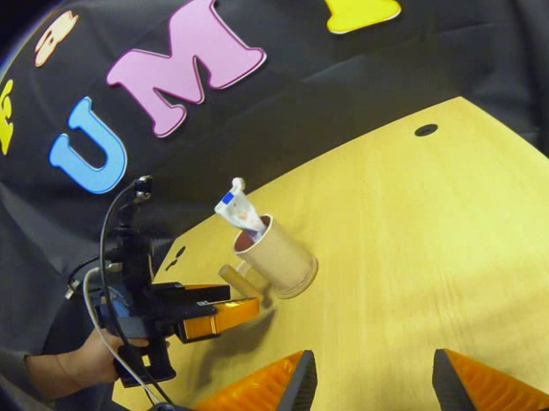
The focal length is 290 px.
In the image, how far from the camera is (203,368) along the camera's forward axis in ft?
1.261

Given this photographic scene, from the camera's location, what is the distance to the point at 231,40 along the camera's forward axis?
54.9 cm

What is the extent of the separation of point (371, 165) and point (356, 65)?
0.272 meters

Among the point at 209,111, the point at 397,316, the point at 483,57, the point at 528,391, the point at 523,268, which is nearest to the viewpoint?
the point at 528,391

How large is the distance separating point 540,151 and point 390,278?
0.558 meters

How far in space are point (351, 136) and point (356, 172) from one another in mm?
196

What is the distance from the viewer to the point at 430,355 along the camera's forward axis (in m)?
0.179

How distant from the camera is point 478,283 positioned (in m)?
0.198

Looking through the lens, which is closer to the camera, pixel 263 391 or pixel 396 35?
pixel 263 391

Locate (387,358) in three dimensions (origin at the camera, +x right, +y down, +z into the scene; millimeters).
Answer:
(92, 158, 207)

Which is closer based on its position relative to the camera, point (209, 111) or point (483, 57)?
point (483, 57)

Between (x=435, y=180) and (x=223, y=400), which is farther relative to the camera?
(x=435, y=180)

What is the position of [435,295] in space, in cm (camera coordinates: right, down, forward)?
(14.8, 9.7, 22.4)

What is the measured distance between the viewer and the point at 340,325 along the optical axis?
0.912 feet

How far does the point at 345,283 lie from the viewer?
0.326m

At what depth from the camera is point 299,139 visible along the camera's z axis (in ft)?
2.361

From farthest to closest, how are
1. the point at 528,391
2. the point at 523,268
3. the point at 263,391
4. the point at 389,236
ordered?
the point at 389,236 → the point at 523,268 → the point at 263,391 → the point at 528,391

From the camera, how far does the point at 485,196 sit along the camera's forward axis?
0.880 ft

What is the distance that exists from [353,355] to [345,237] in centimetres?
20.4

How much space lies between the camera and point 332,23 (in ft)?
1.607

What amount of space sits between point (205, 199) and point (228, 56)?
19.98 inches

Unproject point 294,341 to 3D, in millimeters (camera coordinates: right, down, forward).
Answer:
(13, 183, 306)

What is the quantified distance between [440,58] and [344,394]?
71.6cm
